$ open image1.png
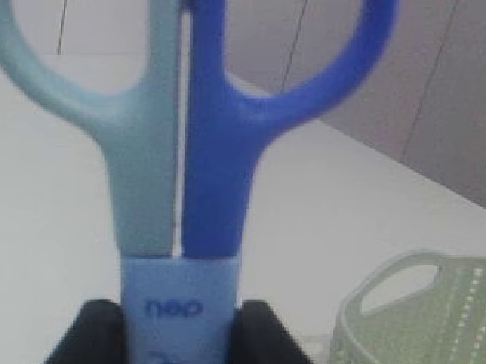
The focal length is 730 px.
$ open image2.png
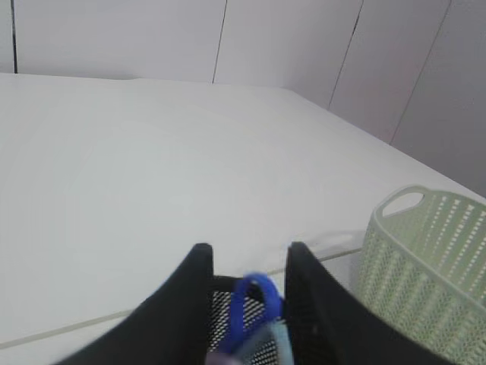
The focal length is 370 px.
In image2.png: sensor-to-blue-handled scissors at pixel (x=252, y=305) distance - 18.5 cm
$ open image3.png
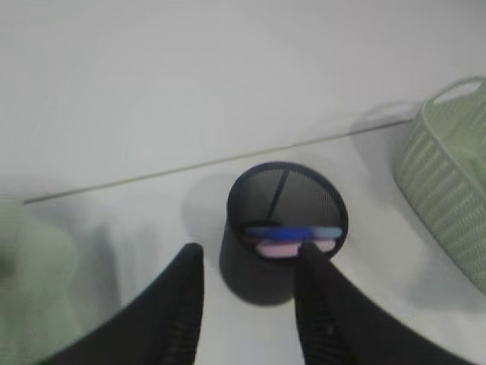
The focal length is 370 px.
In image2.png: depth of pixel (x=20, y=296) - 26.8 cm
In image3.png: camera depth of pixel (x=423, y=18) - 59.3 cm
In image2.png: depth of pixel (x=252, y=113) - 73.9 cm
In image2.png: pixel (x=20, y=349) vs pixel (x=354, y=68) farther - pixel (x=354, y=68)
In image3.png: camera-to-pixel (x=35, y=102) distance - 40.1 cm
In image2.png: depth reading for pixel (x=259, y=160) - 55.2 cm
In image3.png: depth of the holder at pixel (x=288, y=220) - 31.2 cm
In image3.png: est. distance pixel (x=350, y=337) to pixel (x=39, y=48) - 48.9 cm
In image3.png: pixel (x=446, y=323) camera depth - 32.4 cm
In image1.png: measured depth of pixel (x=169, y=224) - 10.5 cm
